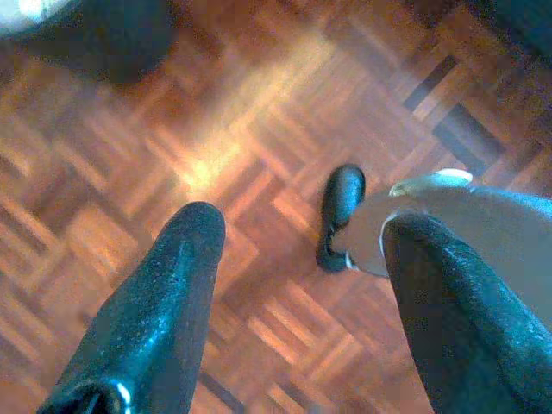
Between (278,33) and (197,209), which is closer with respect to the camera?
(197,209)

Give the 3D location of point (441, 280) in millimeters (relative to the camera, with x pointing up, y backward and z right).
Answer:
(-14, -70, 33)

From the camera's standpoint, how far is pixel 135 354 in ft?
0.175

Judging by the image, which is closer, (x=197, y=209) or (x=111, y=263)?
(x=197, y=209)

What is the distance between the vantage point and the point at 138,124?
2.139ft

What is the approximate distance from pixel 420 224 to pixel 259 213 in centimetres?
57.3

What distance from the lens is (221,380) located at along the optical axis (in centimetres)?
70.0

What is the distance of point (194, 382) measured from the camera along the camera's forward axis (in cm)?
7.5

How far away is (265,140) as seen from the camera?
2.112 feet

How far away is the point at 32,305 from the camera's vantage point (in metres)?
0.705

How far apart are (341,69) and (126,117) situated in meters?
0.408

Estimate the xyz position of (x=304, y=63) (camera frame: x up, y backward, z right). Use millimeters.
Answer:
(264, -626, 49)

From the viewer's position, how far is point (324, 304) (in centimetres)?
66.4

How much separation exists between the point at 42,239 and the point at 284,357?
537 millimetres

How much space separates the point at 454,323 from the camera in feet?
0.211

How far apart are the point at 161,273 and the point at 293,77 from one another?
2.040ft

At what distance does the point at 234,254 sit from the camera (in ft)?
2.187

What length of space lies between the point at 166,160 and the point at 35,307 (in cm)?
40.8

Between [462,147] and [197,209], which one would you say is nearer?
[197,209]

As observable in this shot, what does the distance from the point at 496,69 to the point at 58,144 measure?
828mm

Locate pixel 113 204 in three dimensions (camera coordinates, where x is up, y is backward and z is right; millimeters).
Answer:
(8, -670, -318)
